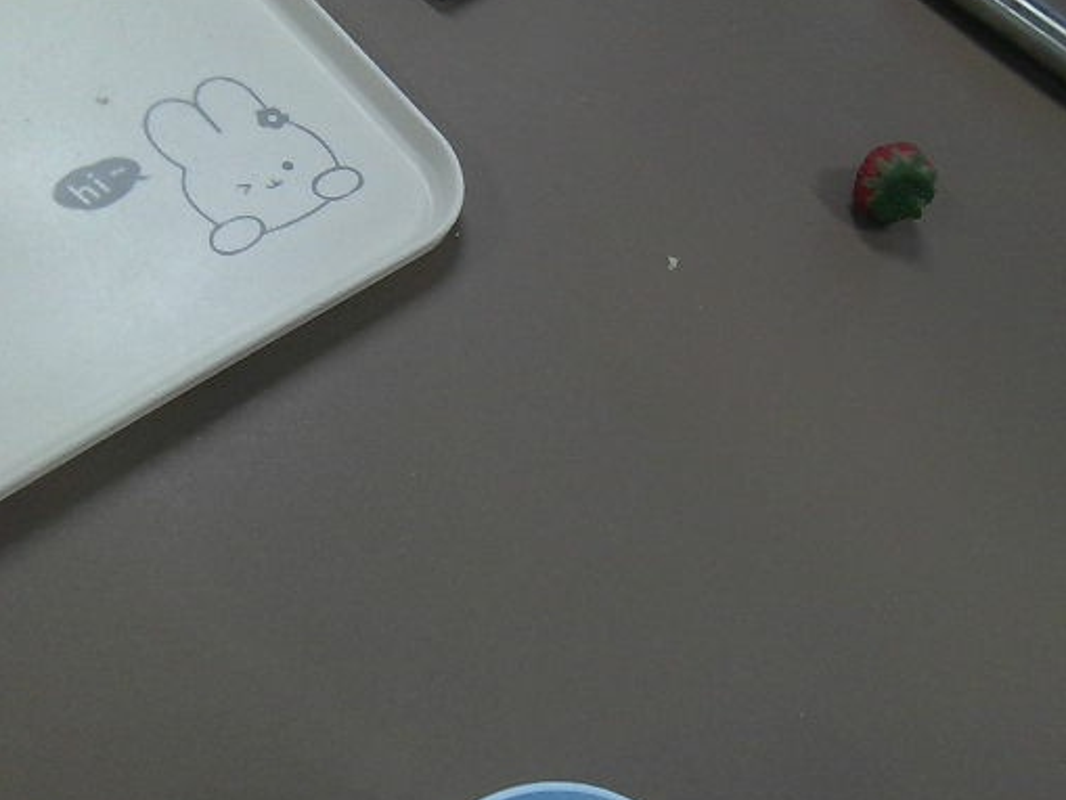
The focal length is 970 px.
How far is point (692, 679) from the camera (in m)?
0.30
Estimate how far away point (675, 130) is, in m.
0.40
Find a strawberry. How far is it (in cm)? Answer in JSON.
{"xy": [893, 181], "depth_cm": 39.0}
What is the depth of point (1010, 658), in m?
0.34
